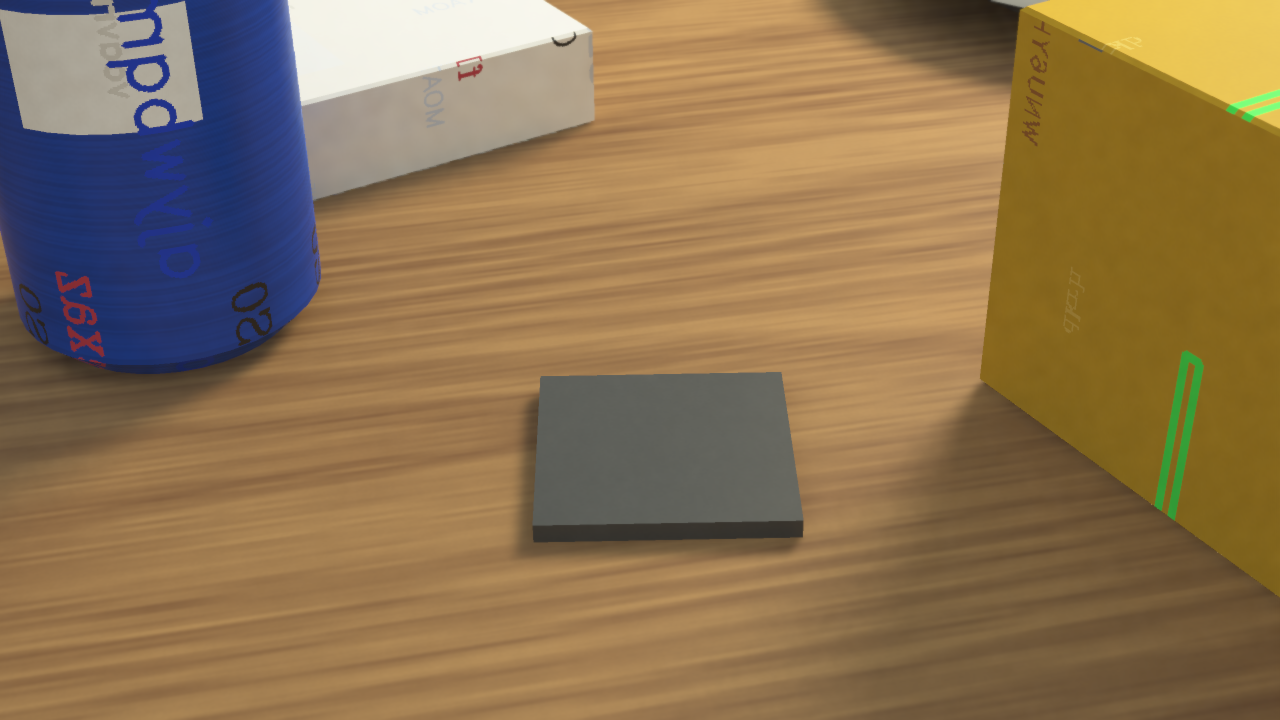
What distance separates the tile near [664, 458] from the camera in centimetres?
Answer: Approximately 33.4 centimeters.
What is the Euclidean distance between the box near [432, 82] and the tile near [664, 458] in centimetres?
Answer: Approximately 13.8 centimeters.
dist pixel [734, 396] to pixel [49, 506] in centimetres?
Answer: Approximately 12.9 centimeters.
Please give distance of pixel [762, 255] from pixel [70, 30]. Use centimetres.
Answer: Approximately 15.7 centimeters.
depth of pixel [309, 93]
Use centimetres.
Answer: Approximately 41.8 centimeters.
